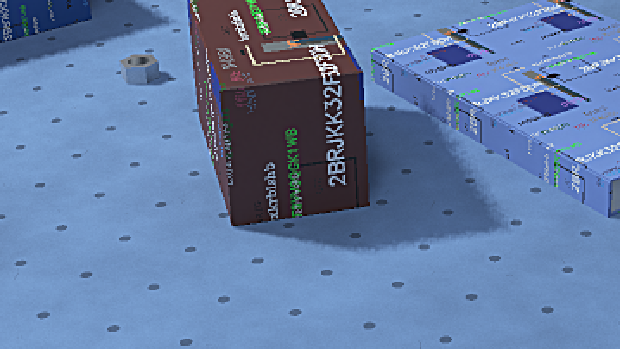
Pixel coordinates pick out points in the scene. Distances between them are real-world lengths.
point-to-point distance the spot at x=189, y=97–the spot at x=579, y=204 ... 0.24 m
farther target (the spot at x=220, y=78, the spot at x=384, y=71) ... the spot at x=384, y=71
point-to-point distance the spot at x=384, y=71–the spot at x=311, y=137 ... 0.15 m
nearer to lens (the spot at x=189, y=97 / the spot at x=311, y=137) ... the spot at x=311, y=137
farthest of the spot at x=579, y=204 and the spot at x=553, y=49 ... the spot at x=553, y=49
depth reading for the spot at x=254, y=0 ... 0.76 m
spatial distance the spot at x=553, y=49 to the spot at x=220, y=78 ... 0.23 m
